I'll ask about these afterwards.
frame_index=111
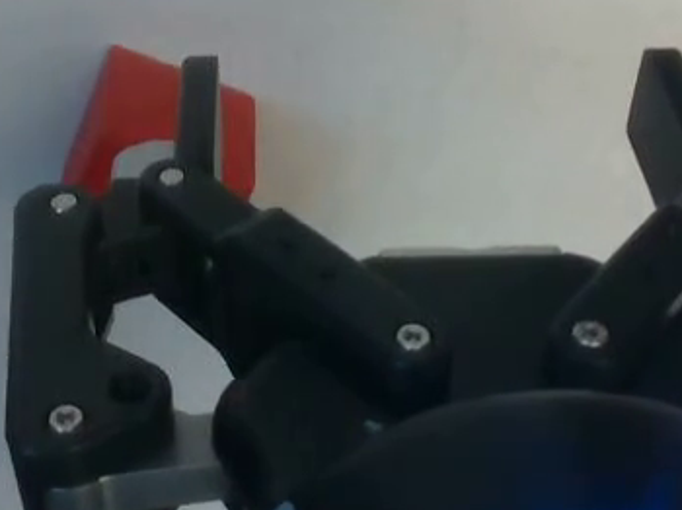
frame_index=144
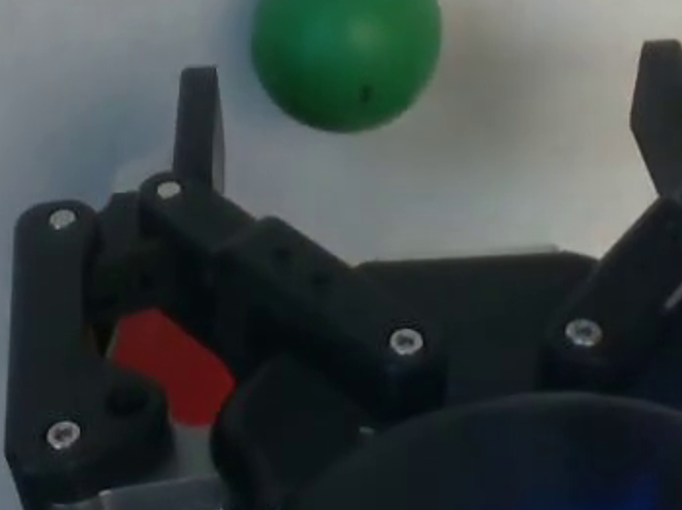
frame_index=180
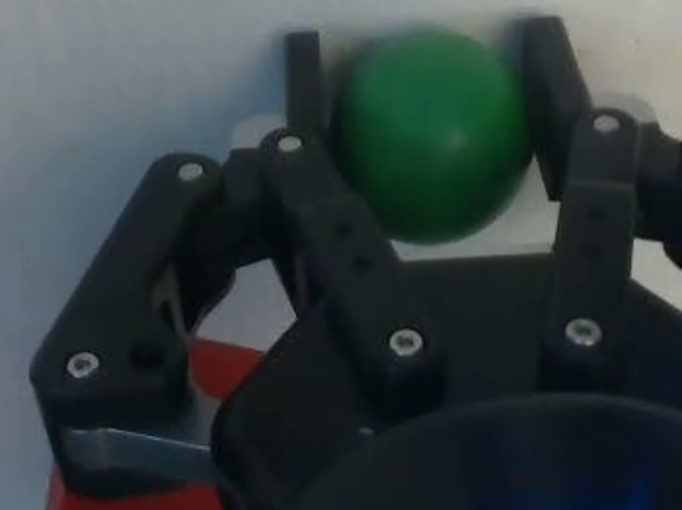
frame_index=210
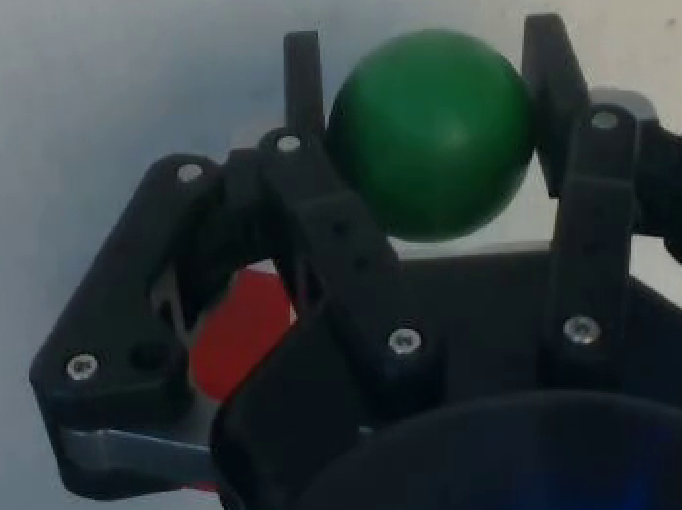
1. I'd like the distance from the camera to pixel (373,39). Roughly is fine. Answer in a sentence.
From the viewpoint of this photo, pixel (373,39) is 32 cm away.
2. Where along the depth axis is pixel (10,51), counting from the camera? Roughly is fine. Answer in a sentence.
Along the camera's viewing axis, pixel (10,51) is 32 cm out.
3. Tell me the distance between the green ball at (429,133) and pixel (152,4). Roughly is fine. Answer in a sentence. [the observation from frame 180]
The distance separating the green ball at (429,133) and pixel (152,4) is roughly 7 cm.
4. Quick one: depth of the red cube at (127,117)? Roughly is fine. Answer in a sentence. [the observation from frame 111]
The distance from the camera to the red cube at (127,117) is 34 cm.
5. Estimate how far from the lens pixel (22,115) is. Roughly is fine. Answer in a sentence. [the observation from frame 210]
Pixel (22,115) sits 33 cm from the camera.
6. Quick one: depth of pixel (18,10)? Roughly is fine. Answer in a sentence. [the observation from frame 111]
Pixel (18,10) is at a depth of 36 cm.
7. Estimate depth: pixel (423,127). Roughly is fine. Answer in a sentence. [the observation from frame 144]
Judging by eye, pixel (423,127) is 31 cm from the camera.
